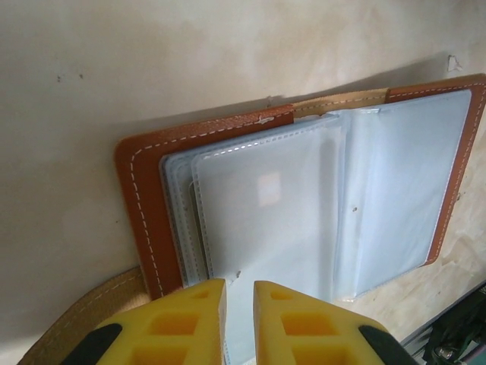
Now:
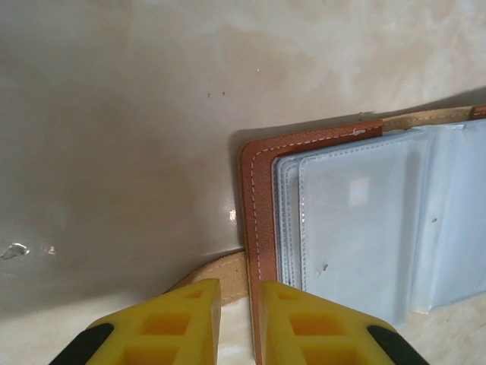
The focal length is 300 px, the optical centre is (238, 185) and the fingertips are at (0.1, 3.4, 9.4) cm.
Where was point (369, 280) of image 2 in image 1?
[289, 279]
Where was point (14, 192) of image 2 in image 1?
out of view
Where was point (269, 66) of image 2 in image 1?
[143, 40]
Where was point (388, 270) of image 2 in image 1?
[309, 266]
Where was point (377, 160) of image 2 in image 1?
[287, 151]
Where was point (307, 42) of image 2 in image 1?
[193, 10]
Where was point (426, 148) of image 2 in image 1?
[341, 135]
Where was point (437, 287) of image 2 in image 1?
[361, 275]
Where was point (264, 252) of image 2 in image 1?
[163, 267]
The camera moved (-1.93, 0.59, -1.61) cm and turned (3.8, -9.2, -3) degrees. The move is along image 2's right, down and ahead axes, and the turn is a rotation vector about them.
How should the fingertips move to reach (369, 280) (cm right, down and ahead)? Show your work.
Match in image 1: (289, 279)
Lens distortion: small
Corrected for the turn = (289, 279) rotated by (-3.8, 9.2, 3) degrees = (336, 310)
Disparity in x = 336 − 369 = -33 px
Pixels from centre = 336 − 238 = 98 px
Depth = (focal length × move right − pixels from centre × move ahead) ÷ disparity = (300 × (-1.93) − 98 × (-1.61)) ÷ (-33) = (-579 − (-157.78)) ÷ (-33) = -421.22 ÷ (-33) = 12.8 cm
Right of the camera = (x − centre x) × depth ÷ focal length = (369 − 238) × 12.8 ÷ 300 = 5.6 cm
Down from the camera = (y − centre y) × depth ÷ focal length = (280 − 185) × 12.8 ÷ 300 = 4.1 cm
Offset = (right, down, depth) − fingertips = (5.6, 4.1, 12.8) − (0.1, 3.4, 9.4) = (5.5, 0.7, 3.4) cm
Would closing now pinch that exact spot? no
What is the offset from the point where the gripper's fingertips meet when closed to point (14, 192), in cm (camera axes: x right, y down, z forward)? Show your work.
Match in image 1: out of view, so can't triangulate
Estimated depth ≈ 8.0 cm
Right of the camera = (x − centre x) × depth ÷ focal length = (14 − 238) × 8.0 ÷ 300 = -6.0 cm
Down from the camera = (y − centre y) × depth ÷ focal length = (192 − 185) × 8.0 ÷ 300 = 0.2 cm
Offset = (right, down, depth) − fingertips = (-6.0, 0.2, 8.0) − (0.1, 3.4, 9.4) = (-6.1, -3.2, -1.4) cm
Would closing now pinch that exact spot? no
